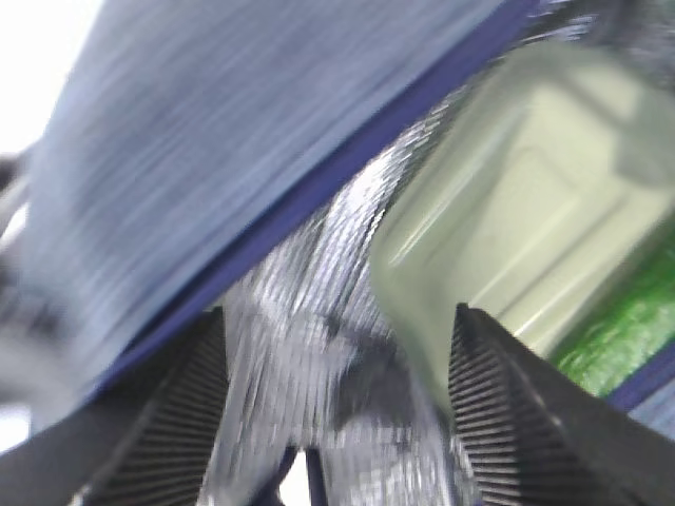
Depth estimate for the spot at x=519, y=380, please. 0.086m
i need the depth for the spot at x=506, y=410 0.087m
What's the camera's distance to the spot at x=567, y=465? 0.065m
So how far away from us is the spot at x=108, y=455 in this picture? 0.066m
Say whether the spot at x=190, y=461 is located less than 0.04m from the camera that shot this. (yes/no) no
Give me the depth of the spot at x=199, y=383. 0.101m
